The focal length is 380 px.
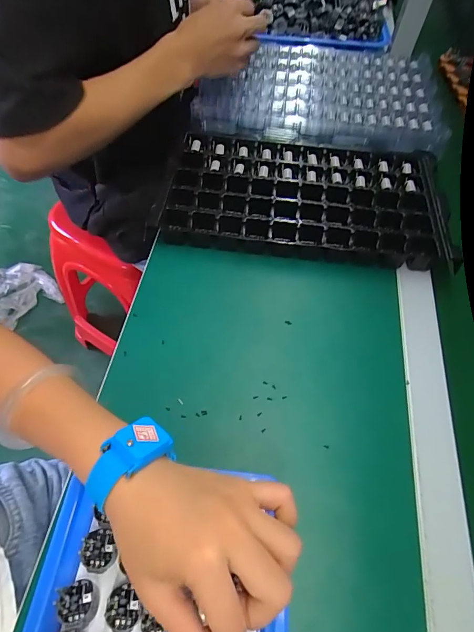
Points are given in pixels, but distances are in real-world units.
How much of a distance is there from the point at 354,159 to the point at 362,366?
303mm

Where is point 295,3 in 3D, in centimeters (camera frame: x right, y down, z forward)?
(11.0, -58.6, 71.9)

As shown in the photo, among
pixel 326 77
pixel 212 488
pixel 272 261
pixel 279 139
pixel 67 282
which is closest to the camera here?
pixel 212 488

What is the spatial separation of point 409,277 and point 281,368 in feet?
0.649

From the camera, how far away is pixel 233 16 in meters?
0.447

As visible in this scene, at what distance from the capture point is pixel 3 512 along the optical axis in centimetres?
36.2

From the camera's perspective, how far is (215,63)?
48.9 centimetres

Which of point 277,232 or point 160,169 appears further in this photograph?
point 160,169

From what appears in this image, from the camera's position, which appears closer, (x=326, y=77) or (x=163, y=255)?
(x=163, y=255)

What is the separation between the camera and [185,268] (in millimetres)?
451

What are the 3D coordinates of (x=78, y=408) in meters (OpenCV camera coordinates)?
(-0.113, 0.066, 0.272)

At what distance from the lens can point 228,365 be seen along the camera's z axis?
38.8cm

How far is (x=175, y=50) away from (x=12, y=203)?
46.54 inches

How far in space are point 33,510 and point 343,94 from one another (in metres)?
0.671

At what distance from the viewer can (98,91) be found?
426mm

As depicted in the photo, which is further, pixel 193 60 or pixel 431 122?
pixel 431 122

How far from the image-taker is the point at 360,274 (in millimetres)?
451

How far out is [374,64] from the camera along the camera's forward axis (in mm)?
627

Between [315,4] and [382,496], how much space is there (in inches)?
32.81

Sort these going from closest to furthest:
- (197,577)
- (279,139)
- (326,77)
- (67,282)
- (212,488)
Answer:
(197,577), (212,488), (279,139), (326,77), (67,282)

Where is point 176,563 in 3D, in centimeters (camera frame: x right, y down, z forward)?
(-3.1, 12.7, 19.7)

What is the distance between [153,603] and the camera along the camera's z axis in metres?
0.207

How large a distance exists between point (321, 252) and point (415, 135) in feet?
0.836
